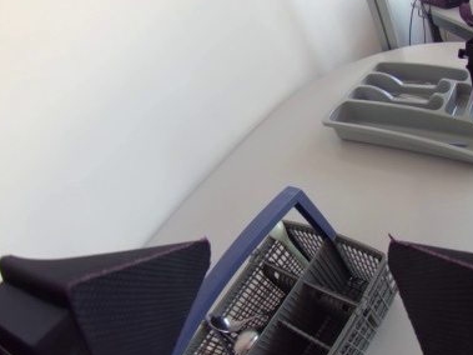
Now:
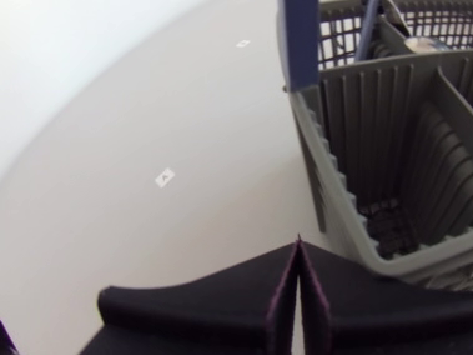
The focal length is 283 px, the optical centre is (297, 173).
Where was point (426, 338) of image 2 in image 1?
on the gripper
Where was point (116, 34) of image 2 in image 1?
[155, 204]
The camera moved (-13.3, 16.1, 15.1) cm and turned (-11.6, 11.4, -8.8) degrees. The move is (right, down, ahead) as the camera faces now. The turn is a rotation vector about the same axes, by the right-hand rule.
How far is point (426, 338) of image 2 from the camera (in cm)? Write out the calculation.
Same point in image 1: it moves with the camera, so can't triangulate
Depth by eye ≈ 4.0 cm
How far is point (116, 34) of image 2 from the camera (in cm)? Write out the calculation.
Same point in image 1: (155, 204)
Lens distortion: too large to triangulate
Depth by eye ≈ 42.7 cm
